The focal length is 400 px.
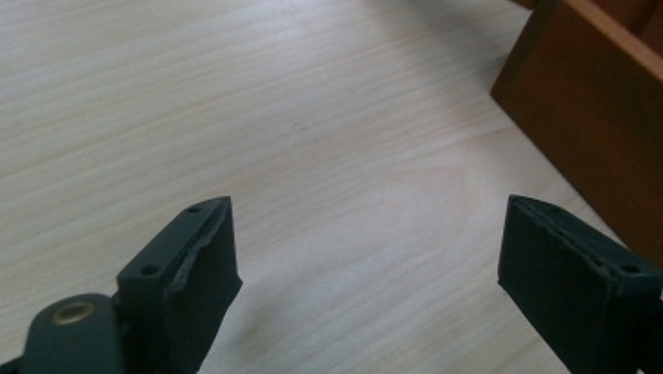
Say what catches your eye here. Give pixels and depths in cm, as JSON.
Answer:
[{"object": "box wall", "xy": [618, 115], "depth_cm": 12.6}]

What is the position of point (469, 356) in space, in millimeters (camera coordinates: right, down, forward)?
(43, 52, 120)

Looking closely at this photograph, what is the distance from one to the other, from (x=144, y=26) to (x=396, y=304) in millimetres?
171

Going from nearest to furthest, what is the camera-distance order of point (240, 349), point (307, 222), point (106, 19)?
point (240, 349) → point (307, 222) → point (106, 19)

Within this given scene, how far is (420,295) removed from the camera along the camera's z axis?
12.9 cm

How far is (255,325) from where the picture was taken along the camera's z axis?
0.404 feet

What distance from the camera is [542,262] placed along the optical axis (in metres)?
0.081

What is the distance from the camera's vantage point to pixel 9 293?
12.5 cm

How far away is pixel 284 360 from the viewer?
0.389 ft

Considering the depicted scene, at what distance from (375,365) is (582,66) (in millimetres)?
117

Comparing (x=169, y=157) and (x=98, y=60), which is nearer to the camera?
(x=169, y=157)

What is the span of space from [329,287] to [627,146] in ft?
0.351

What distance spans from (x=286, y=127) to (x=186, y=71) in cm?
5.5

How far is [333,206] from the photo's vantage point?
0.145 metres

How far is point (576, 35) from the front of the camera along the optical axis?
0.419 ft

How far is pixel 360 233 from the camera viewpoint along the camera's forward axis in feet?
0.458

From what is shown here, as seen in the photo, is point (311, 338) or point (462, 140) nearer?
point (311, 338)

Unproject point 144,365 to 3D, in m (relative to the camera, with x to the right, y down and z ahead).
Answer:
(-0.031, 0.029, 0.064)
